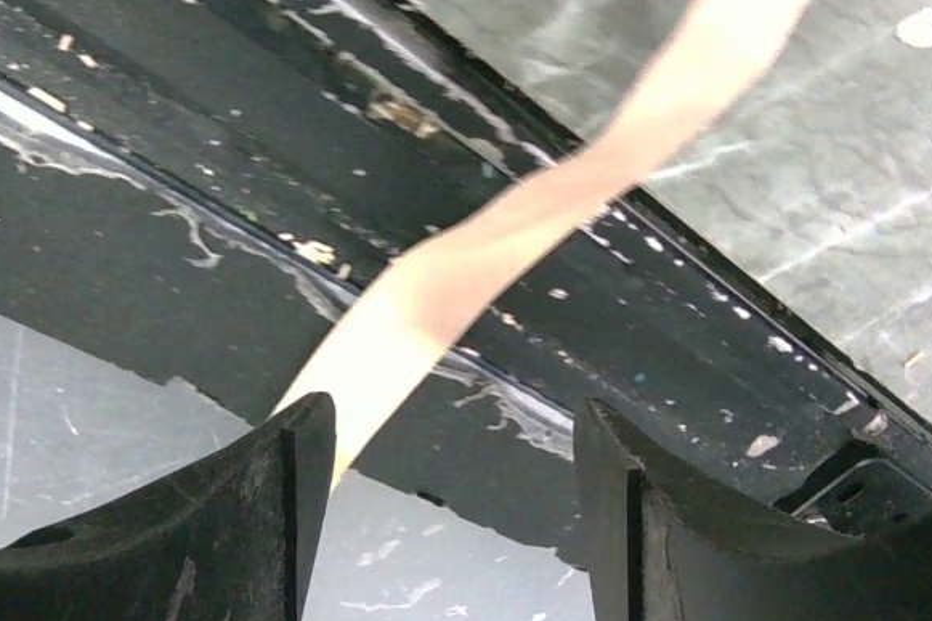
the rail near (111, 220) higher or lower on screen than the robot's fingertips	higher
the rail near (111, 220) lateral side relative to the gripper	left
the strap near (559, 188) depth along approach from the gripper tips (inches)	2.5
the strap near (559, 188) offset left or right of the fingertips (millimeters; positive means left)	-26
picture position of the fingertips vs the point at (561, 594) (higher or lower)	higher
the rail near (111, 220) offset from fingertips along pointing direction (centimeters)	4.6
